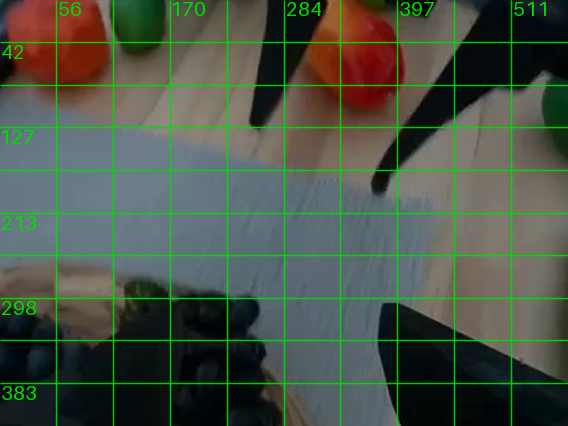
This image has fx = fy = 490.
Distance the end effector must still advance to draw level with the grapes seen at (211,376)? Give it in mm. 98 millimeters
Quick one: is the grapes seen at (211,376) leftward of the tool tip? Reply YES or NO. YES
